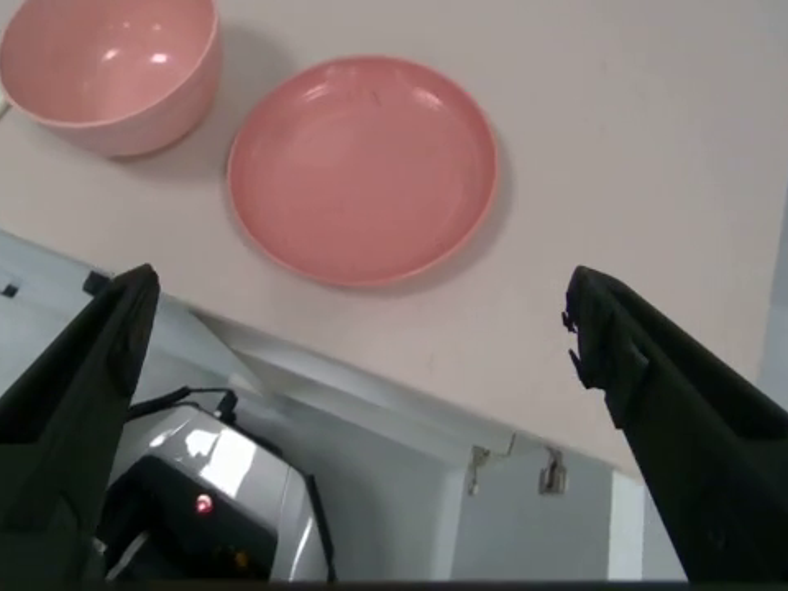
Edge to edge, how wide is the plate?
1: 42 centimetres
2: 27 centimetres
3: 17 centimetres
3
